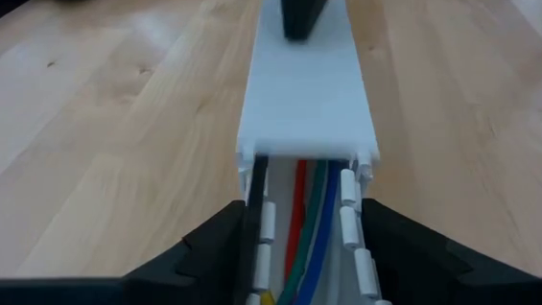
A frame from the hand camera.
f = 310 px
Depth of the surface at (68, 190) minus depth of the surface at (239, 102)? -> -1.8 inches
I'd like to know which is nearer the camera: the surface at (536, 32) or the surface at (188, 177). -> the surface at (188, 177)
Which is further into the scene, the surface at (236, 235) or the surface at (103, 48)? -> the surface at (103, 48)
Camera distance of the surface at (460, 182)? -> 6.3 inches
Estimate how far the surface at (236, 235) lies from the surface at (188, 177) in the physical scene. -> 3.4 inches
